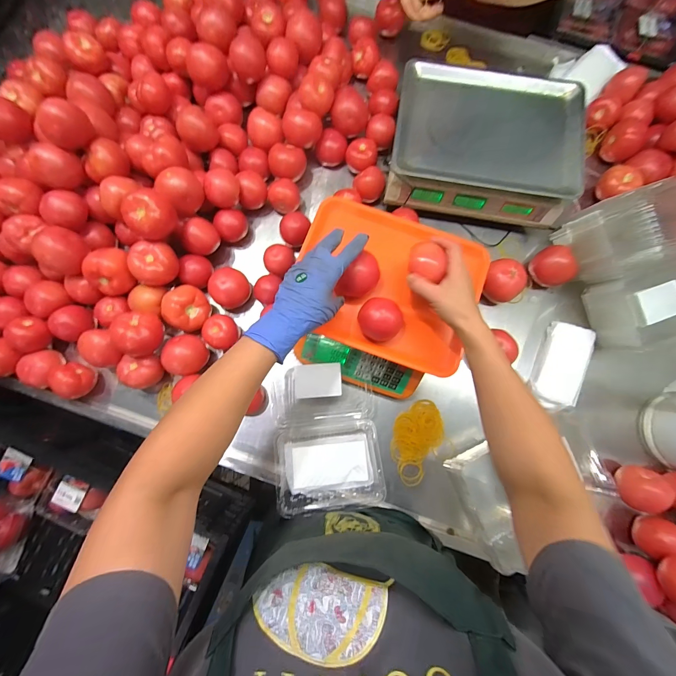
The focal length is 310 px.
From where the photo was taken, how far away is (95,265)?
0.52 metres

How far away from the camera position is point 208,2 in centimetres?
60.2

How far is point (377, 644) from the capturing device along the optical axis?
211 millimetres

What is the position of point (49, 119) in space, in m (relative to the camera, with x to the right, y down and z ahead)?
(-0.443, -0.335, 0.475)

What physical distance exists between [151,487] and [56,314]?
0.48m

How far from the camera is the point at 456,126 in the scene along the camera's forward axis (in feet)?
1.89

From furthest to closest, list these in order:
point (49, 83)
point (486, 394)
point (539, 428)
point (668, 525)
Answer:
point (49, 83) → point (668, 525) → point (486, 394) → point (539, 428)

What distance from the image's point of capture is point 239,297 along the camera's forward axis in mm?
577

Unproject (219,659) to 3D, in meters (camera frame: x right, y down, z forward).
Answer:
(-0.075, 0.204, 0.196)

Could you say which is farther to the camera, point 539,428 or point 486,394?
point 486,394

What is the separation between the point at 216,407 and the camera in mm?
308

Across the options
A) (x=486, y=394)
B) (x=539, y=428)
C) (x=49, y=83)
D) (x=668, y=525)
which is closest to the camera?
(x=539, y=428)

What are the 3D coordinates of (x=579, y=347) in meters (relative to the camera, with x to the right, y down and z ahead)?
(0.449, 0.018, 0.575)

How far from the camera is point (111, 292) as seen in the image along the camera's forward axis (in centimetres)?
54.2

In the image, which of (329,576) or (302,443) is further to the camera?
(302,443)

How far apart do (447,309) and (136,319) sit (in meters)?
0.49

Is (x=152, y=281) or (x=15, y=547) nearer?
(x=152, y=281)

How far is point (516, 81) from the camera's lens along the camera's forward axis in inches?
22.68

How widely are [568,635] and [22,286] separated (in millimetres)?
888

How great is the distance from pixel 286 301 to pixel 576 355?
54.6cm

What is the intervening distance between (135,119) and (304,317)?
61.6 cm

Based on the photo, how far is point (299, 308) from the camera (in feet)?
1.22

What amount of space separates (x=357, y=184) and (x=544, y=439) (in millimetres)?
526
